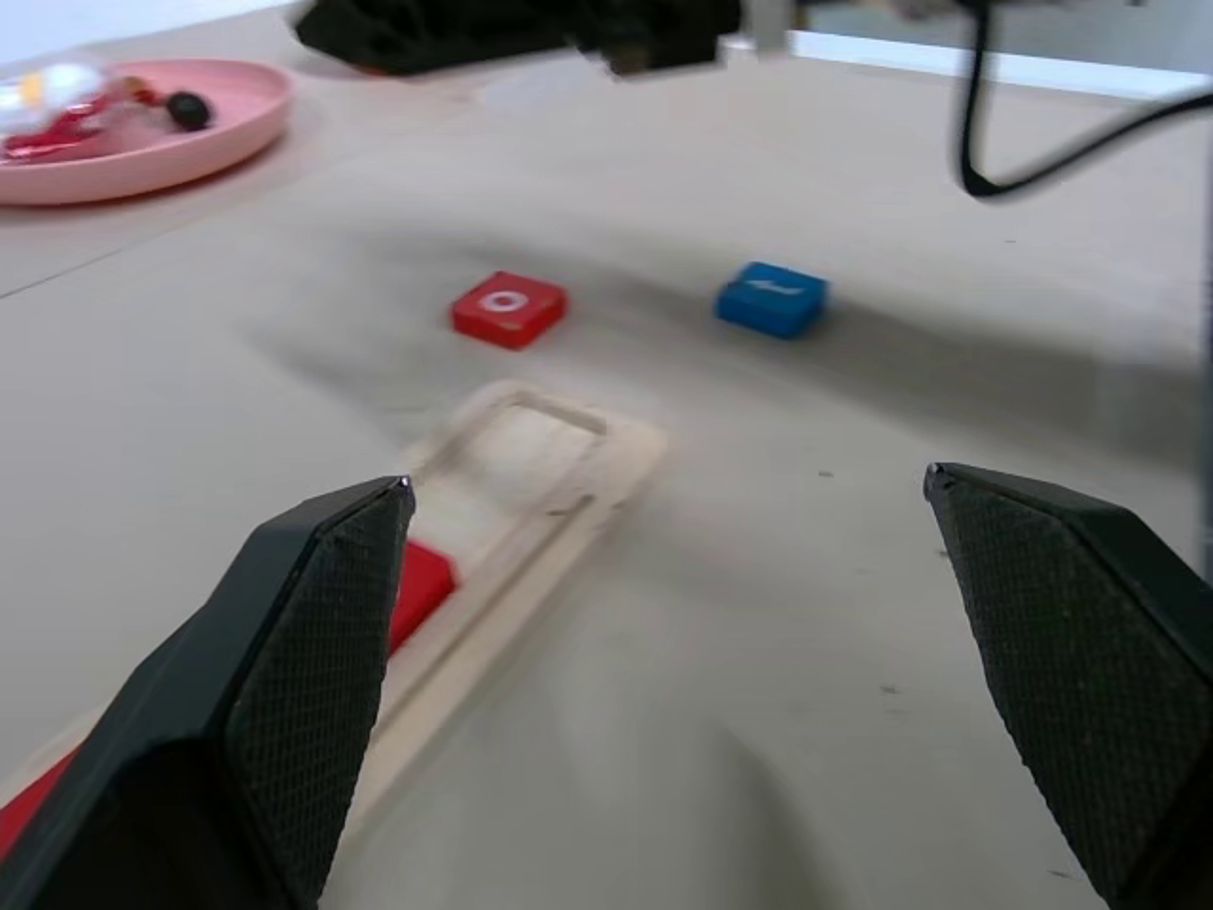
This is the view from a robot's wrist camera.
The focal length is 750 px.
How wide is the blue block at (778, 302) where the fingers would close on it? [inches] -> 1.4in
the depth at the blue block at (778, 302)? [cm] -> 25.5cm
